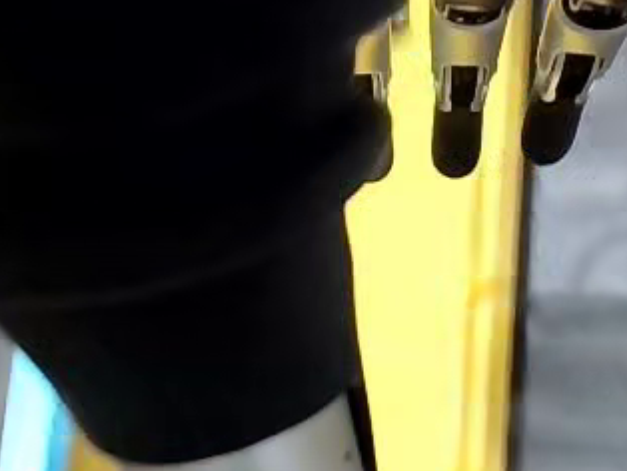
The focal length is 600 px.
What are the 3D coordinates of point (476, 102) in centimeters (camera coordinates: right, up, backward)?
(4.2, 3.4, -15.3)

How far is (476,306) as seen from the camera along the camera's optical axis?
38.7cm

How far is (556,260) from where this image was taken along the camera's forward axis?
55.3 centimetres

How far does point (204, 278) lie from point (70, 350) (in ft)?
0.048

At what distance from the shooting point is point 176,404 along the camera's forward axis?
59 mm

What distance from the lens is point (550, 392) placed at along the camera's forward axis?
0.533 meters

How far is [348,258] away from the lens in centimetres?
6.4

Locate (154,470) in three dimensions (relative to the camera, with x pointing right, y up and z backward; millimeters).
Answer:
(-16, -24, -64)

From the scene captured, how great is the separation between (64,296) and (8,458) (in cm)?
85.2

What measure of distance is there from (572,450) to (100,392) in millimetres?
550

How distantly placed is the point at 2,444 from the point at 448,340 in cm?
63.2

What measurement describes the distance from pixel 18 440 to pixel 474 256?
0.657 meters

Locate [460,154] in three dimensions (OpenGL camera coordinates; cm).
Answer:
(4.1, 2.3, -16.7)

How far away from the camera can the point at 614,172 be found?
531 millimetres

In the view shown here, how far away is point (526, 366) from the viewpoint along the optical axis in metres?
0.552

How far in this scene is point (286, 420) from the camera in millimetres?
62

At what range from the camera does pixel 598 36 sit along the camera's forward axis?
4.58 inches
